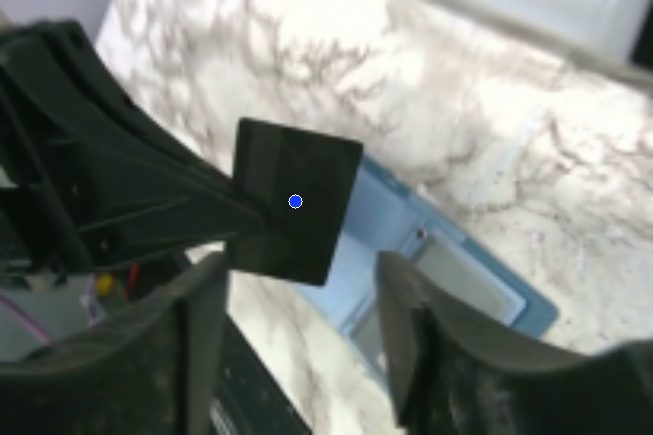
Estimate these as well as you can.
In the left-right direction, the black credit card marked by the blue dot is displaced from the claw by 0.6 cm to the left.
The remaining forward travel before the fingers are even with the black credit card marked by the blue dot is 5.6 cm.
